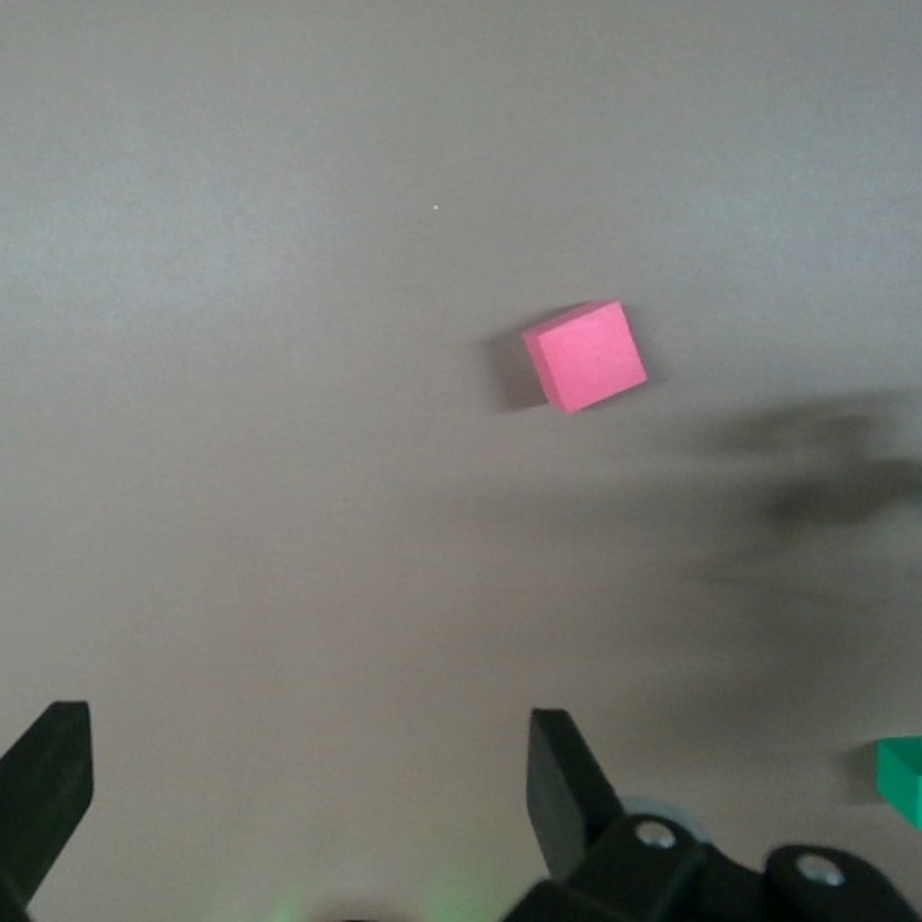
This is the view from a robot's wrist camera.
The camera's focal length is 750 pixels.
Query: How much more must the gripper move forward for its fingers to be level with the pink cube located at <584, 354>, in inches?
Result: 14.0
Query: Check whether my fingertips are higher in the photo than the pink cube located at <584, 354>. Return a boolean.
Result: false
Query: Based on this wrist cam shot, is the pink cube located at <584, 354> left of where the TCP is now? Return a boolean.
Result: false
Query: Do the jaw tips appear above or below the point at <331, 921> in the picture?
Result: above
